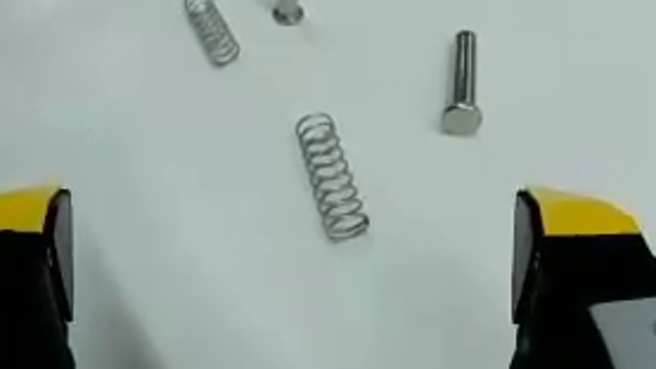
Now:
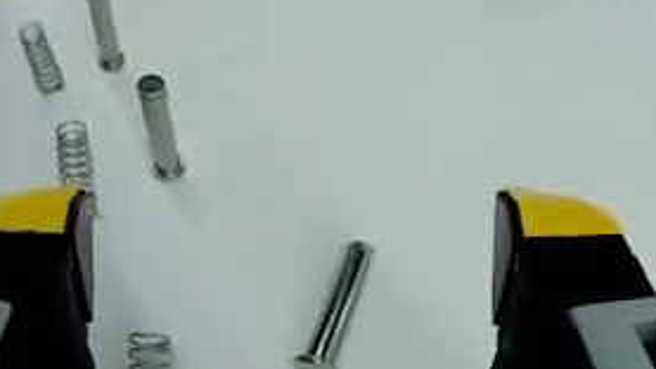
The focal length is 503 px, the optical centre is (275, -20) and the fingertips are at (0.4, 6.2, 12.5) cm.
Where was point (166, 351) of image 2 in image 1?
[330, 133]
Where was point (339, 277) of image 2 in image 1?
[457, 54]
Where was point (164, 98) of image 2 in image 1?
out of view
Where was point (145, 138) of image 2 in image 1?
out of view
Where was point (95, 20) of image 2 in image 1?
out of view
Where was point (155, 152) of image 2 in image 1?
out of view
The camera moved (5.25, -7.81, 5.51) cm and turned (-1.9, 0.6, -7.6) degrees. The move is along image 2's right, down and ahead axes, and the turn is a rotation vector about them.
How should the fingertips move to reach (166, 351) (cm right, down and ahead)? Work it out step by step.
In image 1: (330, 133)
Lens distortion: too large to triangulate
Depth by eye ≈ 14.7 cm
Right of the camera ≈ -4.0 cm
Down from the camera ≈ 13.9 cm
From the fingertips = (right, down, depth) - fingertips = (-4.0, 13.9, 14.7) - (0.4, 6.2, 12.5) = (-4.4, 7.7, 2.2) cm
Between the fingers? no
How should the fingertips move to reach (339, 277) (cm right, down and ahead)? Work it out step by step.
In image 1: (457, 54)
Lens distortion: too large to triangulate
Depth by eye ≈ 17.4 cm
Right of the camera ≈ 2.6 cm
Down from the camera ≈ 11.8 cm
From the fingertips = (right, down, depth) - fingertips = (2.6, 11.8, 17.4) - (0.4, 6.2, 12.5) = (2.2, 5.6, 4.9) cm
Between the fingers? no
